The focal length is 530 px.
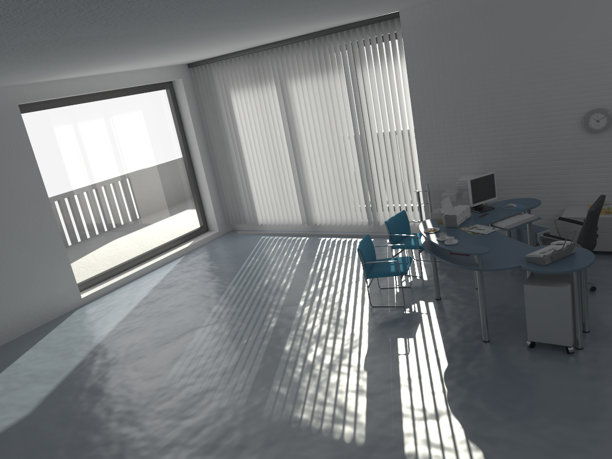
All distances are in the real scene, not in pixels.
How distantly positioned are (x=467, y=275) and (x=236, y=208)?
4992mm

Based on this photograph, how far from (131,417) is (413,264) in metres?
3.93

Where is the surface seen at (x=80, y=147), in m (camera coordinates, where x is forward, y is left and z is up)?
(8.19, 3.48, 1.26)

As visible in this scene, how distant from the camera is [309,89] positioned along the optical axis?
8287 mm

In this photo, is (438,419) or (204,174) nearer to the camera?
(438,419)

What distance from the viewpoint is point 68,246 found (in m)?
8.04

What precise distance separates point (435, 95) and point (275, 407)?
4.67 metres

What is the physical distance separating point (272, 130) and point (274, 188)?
1.02 m

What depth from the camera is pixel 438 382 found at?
4.42 m

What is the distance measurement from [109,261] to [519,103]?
653 centimetres

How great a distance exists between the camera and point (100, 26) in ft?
12.1

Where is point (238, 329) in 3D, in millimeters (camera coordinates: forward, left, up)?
(6111, 775, -1147)

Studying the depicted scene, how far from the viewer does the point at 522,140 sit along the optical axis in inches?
264

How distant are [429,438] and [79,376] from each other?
12.6 feet

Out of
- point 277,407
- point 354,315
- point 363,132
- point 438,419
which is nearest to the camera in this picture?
point 438,419

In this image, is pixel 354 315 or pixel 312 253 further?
pixel 312 253

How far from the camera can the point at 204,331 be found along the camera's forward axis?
6.22 meters

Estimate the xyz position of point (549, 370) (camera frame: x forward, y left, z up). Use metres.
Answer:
(4.30, -1.98, -1.14)

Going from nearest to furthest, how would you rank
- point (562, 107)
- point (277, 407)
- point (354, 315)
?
point (277, 407)
point (354, 315)
point (562, 107)

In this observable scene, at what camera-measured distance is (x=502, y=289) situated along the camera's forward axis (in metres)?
5.83

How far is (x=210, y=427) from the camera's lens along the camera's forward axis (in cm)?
441

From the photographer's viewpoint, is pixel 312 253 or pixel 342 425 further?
pixel 312 253

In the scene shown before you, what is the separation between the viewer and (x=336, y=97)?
8.17 m
